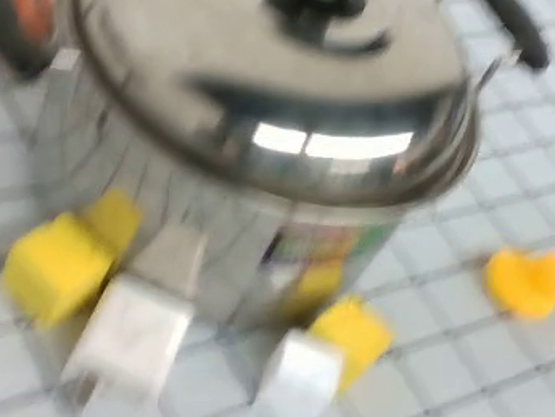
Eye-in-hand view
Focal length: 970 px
[request] lid visible? Return JSON.
[reply] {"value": true}
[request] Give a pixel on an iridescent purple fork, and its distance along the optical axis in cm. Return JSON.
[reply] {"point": null, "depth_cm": null}
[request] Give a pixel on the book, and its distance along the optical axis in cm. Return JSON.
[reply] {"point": null, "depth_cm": null}
[request] Can the camera see the pot right now? Return JSON.
[reply] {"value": true}
[request] Check whether pixel (x=142, y=110) lies at a greater depth than pixel (x=531, y=197). Return JSON.
[reply] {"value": false}
